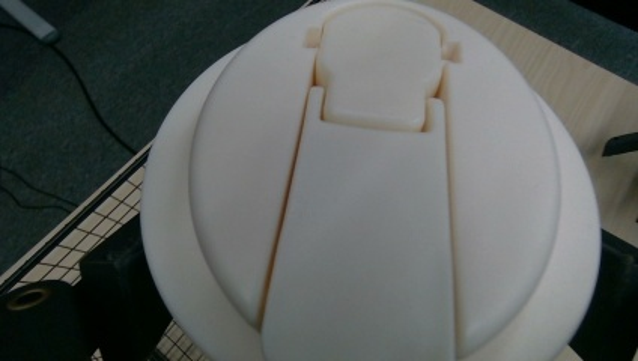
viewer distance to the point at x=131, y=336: 7 centimeters.
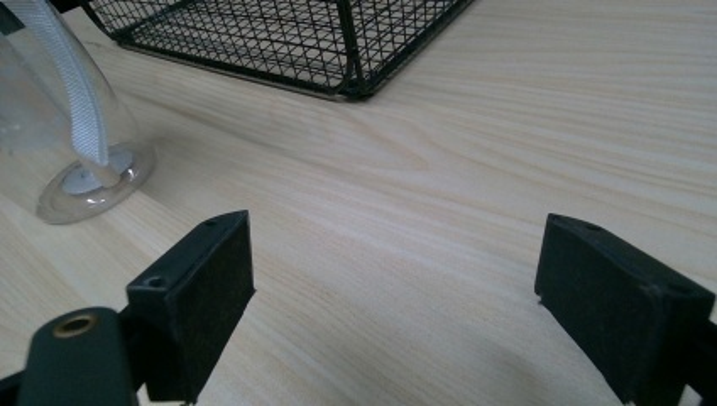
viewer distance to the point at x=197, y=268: 7 centimeters.
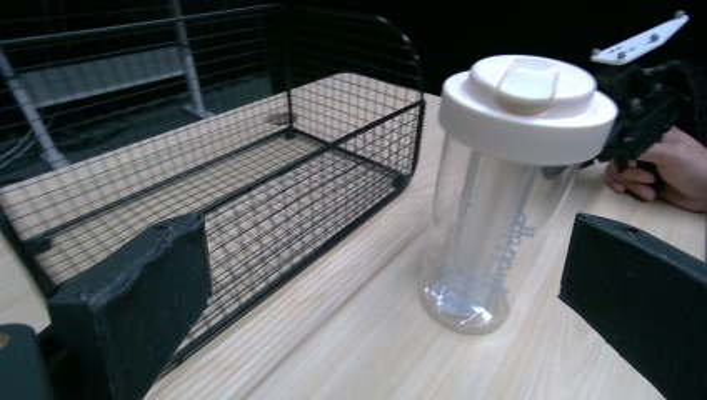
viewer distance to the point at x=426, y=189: 41 centimeters.
